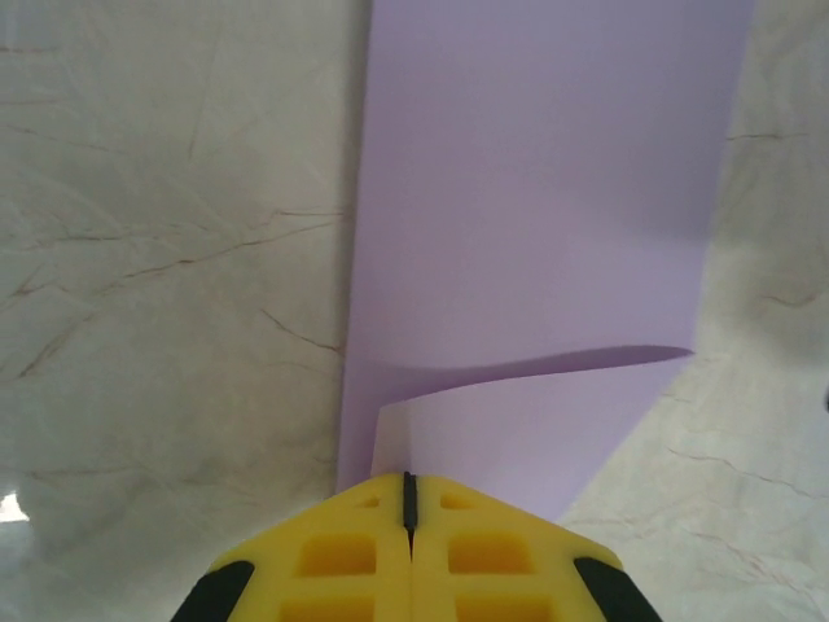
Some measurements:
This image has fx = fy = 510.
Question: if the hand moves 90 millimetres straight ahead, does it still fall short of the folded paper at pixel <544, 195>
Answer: no

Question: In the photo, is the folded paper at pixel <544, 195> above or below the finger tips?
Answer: above

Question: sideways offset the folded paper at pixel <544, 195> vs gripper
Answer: right 2.9 centimetres

